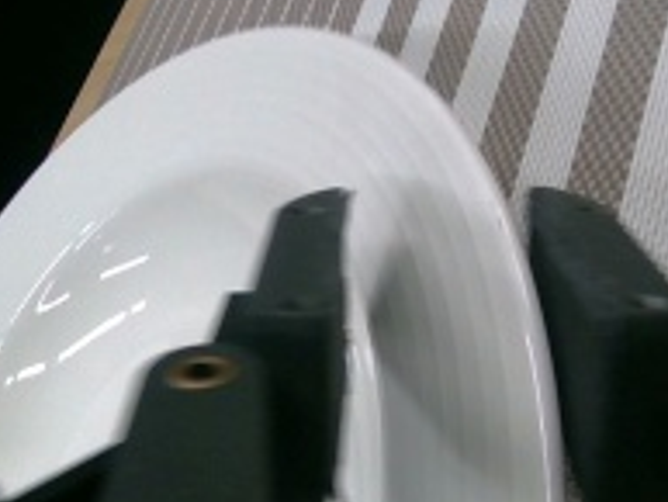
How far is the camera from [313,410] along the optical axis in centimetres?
7.6

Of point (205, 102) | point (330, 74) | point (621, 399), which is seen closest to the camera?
point (621, 399)

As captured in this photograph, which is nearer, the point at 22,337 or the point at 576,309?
the point at 576,309

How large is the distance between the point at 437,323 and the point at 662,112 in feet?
0.214

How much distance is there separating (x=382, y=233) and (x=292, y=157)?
39 millimetres

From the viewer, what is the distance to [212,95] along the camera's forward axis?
166 millimetres

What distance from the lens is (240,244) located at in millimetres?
169

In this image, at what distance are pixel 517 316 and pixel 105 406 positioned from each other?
14.4 cm

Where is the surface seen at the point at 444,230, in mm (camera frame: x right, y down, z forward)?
(13, -3, 89)

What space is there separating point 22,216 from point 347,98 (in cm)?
12.8

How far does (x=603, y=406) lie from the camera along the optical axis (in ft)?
0.236

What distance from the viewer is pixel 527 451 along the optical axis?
0.073 m

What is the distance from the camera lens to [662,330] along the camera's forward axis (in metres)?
0.069

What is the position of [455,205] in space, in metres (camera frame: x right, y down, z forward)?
(0.014, -0.005, 0.088)

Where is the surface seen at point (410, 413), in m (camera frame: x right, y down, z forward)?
(0.009, 0.019, 0.088)

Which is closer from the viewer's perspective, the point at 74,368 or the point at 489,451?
the point at 489,451

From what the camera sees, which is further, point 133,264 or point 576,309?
point 133,264

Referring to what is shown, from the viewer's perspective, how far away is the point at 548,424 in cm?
7.3

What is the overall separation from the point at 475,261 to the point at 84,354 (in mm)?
144

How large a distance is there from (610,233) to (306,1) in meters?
0.162

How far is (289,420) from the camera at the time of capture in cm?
7.7

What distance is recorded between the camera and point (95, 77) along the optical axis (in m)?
0.329

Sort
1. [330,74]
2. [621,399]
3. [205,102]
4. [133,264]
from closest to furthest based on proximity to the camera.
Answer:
1. [621,399]
2. [330,74]
3. [205,102]
4. [133,264]
